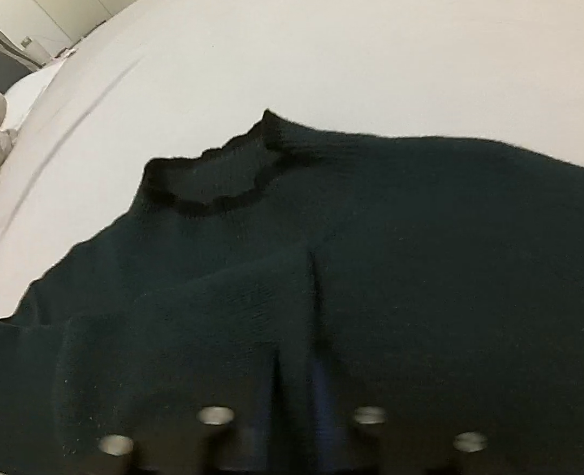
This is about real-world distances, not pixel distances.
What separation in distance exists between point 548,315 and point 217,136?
0.674 ft

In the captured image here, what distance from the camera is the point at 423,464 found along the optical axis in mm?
59

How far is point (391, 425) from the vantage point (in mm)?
73

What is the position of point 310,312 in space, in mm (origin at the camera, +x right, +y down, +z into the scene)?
(7, 28, 124)

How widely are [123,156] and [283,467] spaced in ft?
0.85

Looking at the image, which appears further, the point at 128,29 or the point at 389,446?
the point at 128,29

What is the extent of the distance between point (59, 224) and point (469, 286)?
1.032ft

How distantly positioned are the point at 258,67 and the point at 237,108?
0.05 metres

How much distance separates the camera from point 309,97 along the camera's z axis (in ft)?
0.64

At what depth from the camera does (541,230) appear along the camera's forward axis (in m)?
0.10

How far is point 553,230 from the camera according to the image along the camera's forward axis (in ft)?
0.33

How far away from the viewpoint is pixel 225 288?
0.472 feet

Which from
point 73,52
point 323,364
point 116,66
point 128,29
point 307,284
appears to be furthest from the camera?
point 73,52

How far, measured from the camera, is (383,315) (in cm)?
11.4

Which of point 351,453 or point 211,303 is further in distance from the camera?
point 211,303

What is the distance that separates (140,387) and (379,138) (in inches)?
6.45

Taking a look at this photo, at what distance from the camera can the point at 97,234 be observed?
0.20 metres

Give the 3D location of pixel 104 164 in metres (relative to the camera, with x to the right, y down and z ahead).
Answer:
(-0.168, -0.069, 0.262)

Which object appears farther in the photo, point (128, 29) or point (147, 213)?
point (128, 29)

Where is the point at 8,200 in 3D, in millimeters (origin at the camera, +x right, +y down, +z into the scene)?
(-448, -70, 384)

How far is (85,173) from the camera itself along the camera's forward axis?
0.899 ft

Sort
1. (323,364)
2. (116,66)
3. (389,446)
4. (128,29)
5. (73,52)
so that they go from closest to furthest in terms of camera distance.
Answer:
(389,446) → (323,364) → (116,66) → (128,29) → (73,52)

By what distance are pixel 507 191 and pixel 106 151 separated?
12.37 inches
